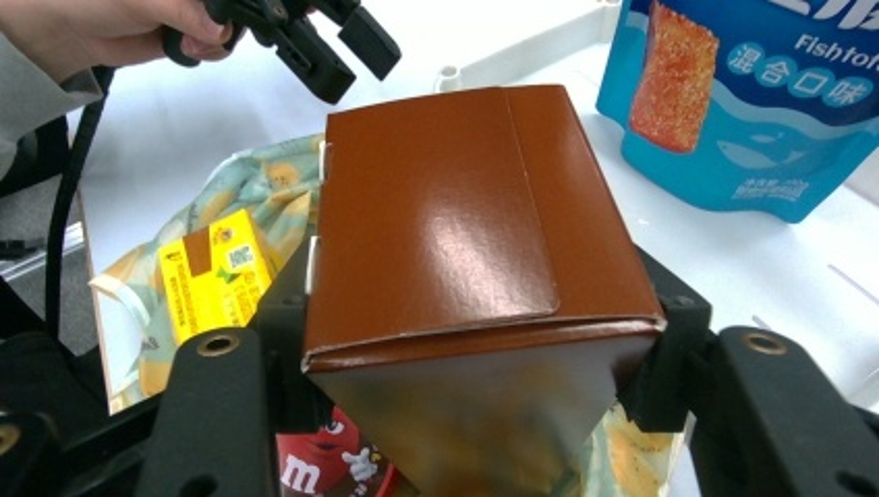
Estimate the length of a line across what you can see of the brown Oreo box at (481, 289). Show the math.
Real size ≈ 5.5 cm
Endpoints: (312, 289), (649, 289)
Size in the image = 649 - 312 = 337 px
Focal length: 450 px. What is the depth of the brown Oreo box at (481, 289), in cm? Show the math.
Depth = focal length · real size / size in the image = 450 · 5.5 / 337 = 7.3 cm
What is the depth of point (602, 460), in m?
0.17
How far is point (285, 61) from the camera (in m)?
0.24
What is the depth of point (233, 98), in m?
0.42
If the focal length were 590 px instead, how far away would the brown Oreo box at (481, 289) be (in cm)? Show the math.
Depth = focal length · real size / size in the image = 590 · 5.5 / 337 = 9.6 cm
